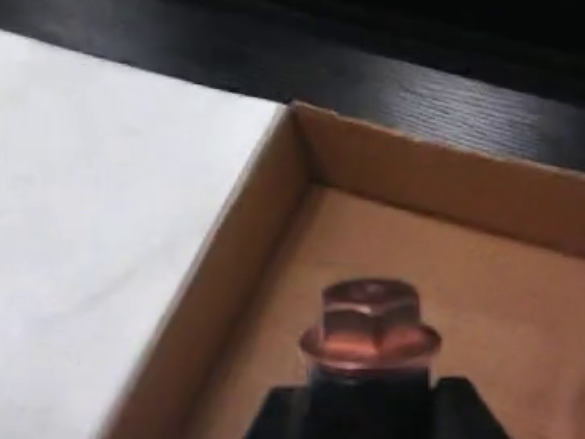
depth excess of the surface at (137, 62) over the surface at (59, 296) - 4.3 inches
depth excess of the surface at (29, 185) over the surface at (53, 422) - 3.7 inches
depth excess of the surface at (110, 183) over the surface at (495, 269) - 3.1 inches
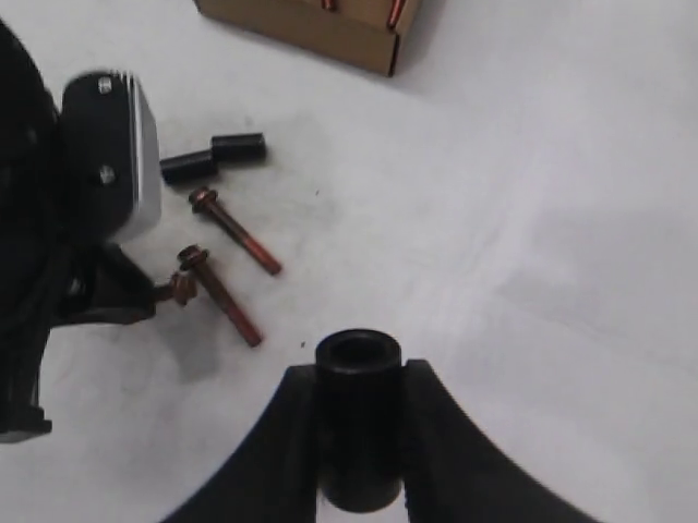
depth excess of the surface at (347, 132) over the surface at (7, 227) - 6.4 inches
